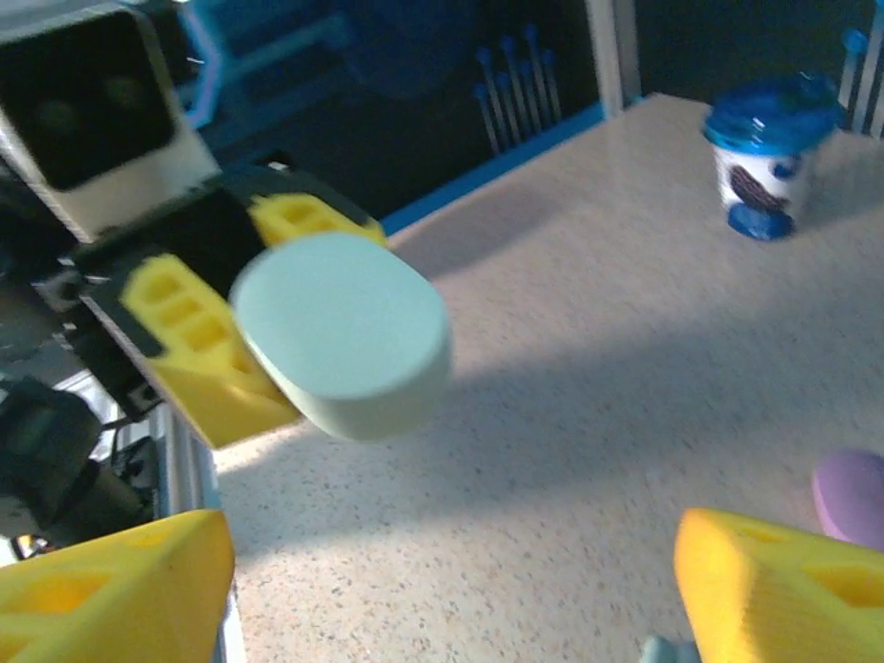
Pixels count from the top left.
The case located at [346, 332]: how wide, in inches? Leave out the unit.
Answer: 1.6
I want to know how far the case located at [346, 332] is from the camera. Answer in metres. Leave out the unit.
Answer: 0.122
